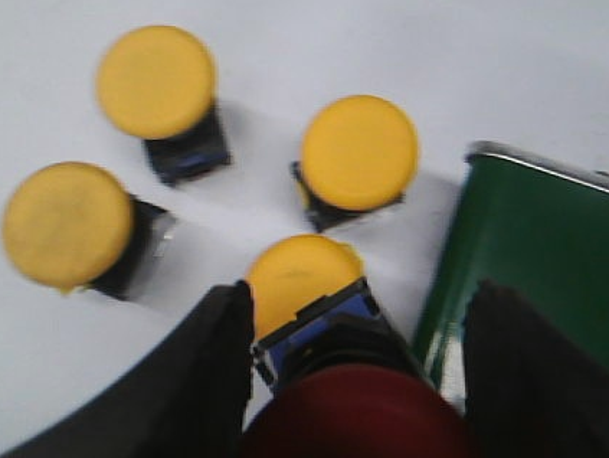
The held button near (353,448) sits 10.4 cm from the camera.
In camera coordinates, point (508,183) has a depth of 22.8 cm.
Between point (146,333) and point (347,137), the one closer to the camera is point (347,137).
